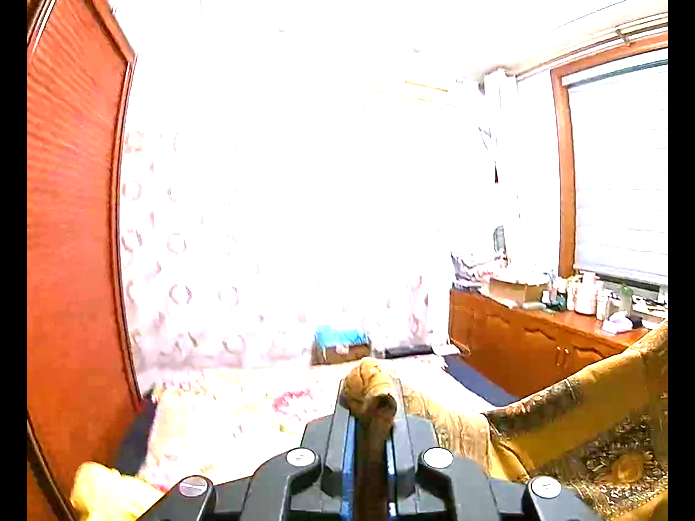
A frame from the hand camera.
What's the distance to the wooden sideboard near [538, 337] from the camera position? I'd say 5.6 feet.
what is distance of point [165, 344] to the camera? Estimated at 6.6 feet.
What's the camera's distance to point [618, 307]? About 4.9 feet.
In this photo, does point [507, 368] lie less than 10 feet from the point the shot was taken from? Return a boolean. True
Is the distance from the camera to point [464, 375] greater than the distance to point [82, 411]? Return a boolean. True
